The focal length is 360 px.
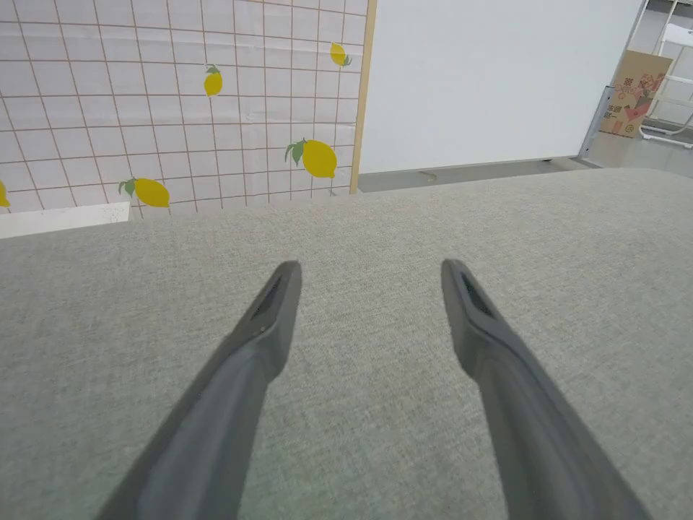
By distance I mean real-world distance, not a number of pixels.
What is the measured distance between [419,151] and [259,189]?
0.567 metres

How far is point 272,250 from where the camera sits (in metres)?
0.214

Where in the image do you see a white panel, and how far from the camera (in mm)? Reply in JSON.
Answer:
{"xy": [488, 80], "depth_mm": 1050}

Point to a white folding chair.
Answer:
[687, 80]

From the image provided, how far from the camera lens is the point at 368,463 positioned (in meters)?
0.111

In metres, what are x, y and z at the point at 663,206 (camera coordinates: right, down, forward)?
(0.318, -0.054, 0.338)

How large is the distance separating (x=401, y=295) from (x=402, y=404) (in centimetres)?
6.2

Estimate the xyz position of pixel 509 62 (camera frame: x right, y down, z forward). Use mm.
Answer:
(499, -607, 1046)

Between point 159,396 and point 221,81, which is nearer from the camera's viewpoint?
point 159,396

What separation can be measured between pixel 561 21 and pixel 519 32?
0.574ft

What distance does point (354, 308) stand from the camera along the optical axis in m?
0.168

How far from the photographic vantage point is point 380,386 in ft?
0.439

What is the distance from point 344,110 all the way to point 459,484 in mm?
746

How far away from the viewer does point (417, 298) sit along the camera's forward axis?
17.8cm

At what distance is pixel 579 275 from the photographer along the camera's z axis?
0.686 feet

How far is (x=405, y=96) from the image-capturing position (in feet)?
3.174

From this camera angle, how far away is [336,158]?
80.1 centimetres

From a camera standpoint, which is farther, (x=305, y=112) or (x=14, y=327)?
(x=305, y=112)

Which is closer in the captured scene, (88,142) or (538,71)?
(88,142)

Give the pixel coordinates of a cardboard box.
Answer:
[635, 93]
